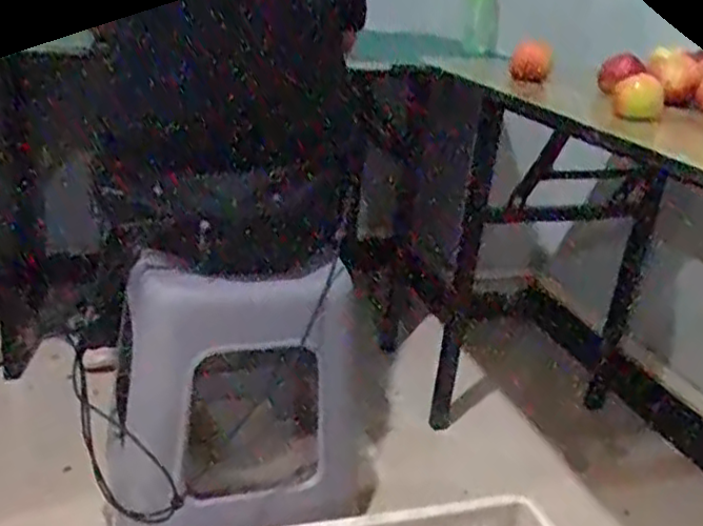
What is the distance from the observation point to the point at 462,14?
152.7 cm

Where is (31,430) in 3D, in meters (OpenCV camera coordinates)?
(-0.530, 0.278, 1.183)

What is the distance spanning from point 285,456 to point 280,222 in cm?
36.5

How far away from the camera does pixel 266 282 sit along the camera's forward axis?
3.160 feet

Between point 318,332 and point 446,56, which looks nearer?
point 318,332

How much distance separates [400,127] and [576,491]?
79.3 centimetres

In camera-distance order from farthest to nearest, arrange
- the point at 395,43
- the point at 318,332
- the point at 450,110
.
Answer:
the point at 395,43 → the point at 450,110 → the point at 318,332

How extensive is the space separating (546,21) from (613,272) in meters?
0.625

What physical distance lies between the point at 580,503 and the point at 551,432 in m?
0.146

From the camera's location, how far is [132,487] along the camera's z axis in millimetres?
1123

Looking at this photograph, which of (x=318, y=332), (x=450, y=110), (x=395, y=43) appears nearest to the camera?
(x=318, y=332)

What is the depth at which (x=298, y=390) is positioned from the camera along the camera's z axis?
103.6cm

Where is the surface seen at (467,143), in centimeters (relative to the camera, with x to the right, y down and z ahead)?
(21.5, -22.1, 132.1)

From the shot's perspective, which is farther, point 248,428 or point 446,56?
point 446,56

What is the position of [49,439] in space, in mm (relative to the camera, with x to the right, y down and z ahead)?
(-507, 297, 1203)

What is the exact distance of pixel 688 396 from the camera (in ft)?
4.672

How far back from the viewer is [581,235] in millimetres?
1461

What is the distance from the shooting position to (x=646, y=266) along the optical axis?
57.26 inches

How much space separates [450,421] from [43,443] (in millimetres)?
784

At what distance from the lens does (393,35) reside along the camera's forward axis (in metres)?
1.403

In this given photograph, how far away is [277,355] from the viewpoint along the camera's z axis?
1008mm

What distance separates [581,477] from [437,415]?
1.009 feet
